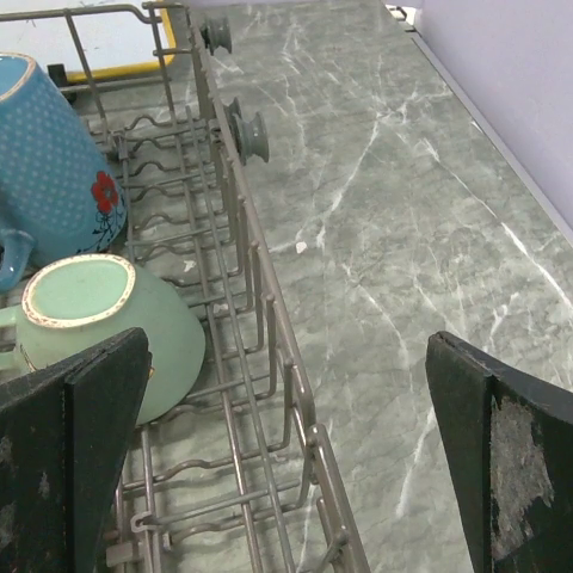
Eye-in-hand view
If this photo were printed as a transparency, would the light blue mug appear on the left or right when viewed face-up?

left

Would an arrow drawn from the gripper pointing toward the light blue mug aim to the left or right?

left

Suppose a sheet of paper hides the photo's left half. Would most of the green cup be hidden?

yes

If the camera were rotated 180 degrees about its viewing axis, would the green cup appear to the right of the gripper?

yes

